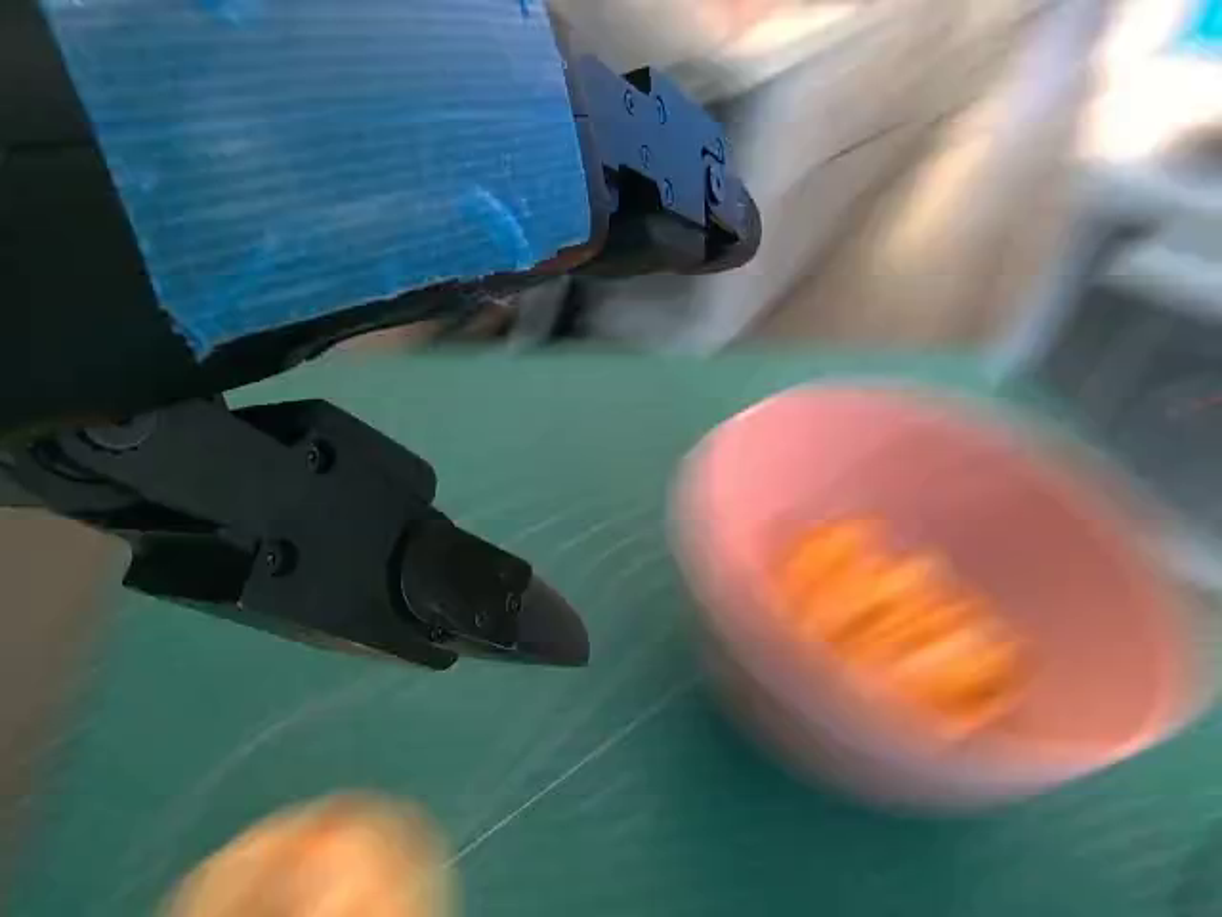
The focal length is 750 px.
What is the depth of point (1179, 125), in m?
0.957
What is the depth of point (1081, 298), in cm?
102.3
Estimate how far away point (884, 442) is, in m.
0.369
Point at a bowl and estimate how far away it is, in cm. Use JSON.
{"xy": [936, 650], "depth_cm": 30.3}
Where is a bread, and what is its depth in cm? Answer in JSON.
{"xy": [898, 612], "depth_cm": 31.6}
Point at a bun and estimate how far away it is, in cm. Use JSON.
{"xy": [314, 860], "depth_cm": 23.2}
